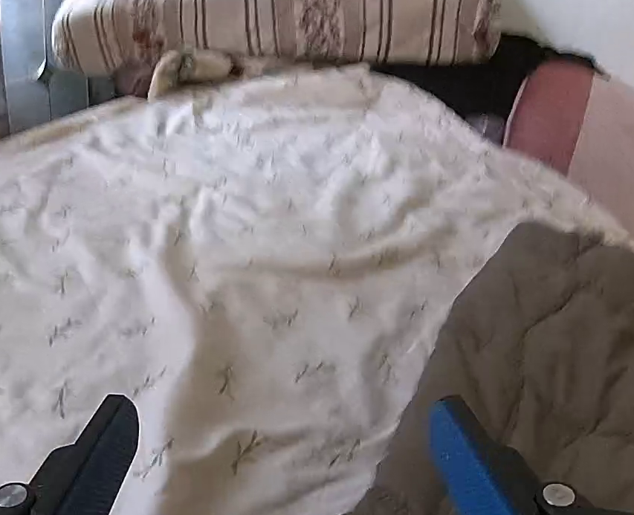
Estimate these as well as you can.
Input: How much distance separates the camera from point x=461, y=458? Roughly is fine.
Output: Along the camera's viewing axis, point x=461, y=458 is 3 in out.
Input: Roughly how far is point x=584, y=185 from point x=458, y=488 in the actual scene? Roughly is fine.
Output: The real-world distance between point x=584, y=185 and point x=458, y=488 is approximately 23 in.
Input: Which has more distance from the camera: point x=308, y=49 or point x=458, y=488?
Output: Checking point x=458, y=488 against point x=308, y=49, the farther from the camera turns out to be point x=308, y=49.
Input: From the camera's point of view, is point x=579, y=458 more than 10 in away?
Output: No.
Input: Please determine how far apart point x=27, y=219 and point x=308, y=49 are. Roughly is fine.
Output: The 3D distance between point x=27, y=219 and point x=308, y=49 comes to 19 in.
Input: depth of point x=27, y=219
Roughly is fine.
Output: The image puts point x=27, y=219 at a depth of 13 in.
